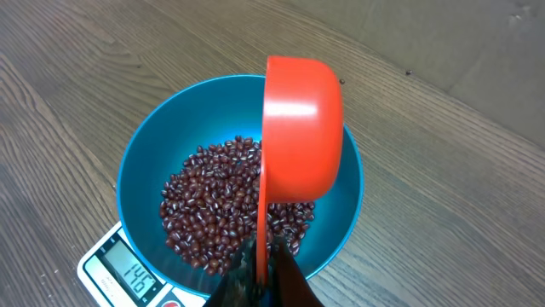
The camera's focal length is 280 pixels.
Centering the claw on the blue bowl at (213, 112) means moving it 2.1 inches to the left and 0.0 inches up.
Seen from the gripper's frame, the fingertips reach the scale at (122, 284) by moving 4.9 inches to the left, 4.9 inches down and 3.6 inches forward.
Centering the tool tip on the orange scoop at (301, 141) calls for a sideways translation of 0.4 inches to the right.
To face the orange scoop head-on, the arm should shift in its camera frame up.
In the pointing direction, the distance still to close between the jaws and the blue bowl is 6.6 inches.
